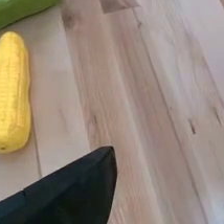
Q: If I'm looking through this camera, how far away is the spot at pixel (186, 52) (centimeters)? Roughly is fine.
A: 34 centimeters
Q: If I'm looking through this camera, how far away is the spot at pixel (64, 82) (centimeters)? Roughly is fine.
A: 35 centimeters
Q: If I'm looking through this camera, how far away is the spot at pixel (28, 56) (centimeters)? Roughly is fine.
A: 35 centimeters
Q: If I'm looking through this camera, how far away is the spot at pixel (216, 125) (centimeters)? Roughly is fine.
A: 31 centimeters
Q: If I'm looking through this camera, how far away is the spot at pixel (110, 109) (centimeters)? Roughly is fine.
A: 33 centimeters
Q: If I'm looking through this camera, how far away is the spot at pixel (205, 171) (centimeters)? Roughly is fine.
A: 29 centimeters
